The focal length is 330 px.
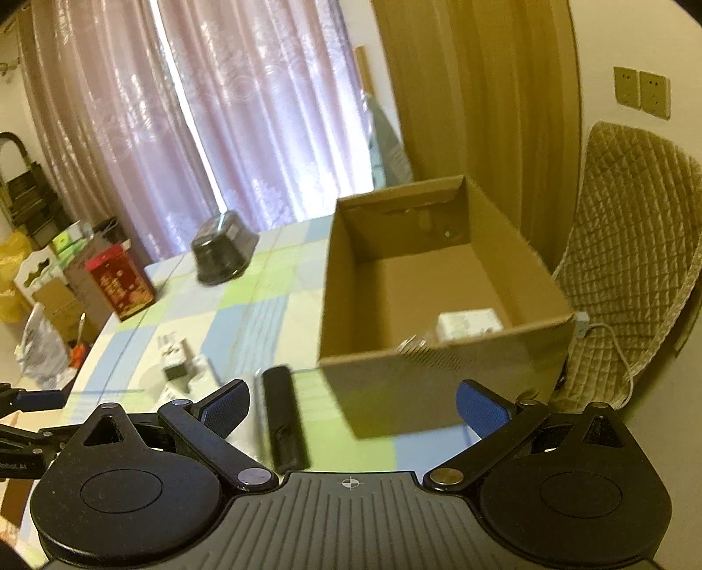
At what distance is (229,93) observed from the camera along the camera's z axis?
121.2 cm

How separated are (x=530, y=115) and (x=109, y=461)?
0.885m

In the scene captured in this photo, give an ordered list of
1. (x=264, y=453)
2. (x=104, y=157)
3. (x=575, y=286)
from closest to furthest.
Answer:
(x=264, y=453) → (x=575, y=286) → (x=104, y=157)

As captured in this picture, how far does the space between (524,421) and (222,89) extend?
1.645 metres

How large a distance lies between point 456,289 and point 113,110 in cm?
178.8

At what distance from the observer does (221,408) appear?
0.102m

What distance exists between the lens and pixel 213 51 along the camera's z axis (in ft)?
3.488

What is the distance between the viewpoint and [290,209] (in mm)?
1618

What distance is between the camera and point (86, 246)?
1.091 metres

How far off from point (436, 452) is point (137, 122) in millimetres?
1792

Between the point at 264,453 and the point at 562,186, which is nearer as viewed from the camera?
the point at 264,453

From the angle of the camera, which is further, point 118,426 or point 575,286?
point 575,286

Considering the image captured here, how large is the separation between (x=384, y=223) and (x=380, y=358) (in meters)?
0.329

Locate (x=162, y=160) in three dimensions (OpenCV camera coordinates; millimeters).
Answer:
(-950, -722, 1348)

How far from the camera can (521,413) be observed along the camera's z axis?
0.084m

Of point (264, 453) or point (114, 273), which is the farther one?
point (114, 273)

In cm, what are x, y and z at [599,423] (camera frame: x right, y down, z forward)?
(7.0, 3.4, 6.8)

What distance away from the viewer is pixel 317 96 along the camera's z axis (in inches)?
49.20

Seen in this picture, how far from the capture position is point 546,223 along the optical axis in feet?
2.638

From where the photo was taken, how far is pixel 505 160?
68.5cm

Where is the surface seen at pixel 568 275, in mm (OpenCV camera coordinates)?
(585, -76, 742)

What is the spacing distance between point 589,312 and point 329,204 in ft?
4.194

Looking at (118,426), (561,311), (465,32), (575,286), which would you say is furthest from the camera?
(575,286)
